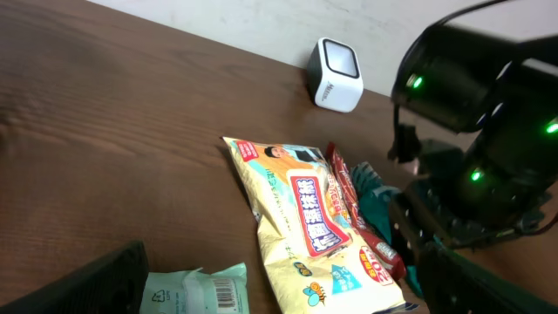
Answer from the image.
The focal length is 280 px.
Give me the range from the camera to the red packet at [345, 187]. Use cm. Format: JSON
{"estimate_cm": 32.2}
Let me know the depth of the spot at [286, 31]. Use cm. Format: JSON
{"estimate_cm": 55.2}
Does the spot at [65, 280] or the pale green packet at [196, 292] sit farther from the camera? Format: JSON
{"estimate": "pale green packet at [196, 292]"}
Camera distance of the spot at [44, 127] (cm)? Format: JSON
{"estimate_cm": 26.7}
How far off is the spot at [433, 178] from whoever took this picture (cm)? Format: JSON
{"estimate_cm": 25.5}
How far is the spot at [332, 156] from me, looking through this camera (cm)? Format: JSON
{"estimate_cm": 34.6}
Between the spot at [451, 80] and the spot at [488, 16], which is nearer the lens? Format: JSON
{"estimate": "spot at [451, 80]"}
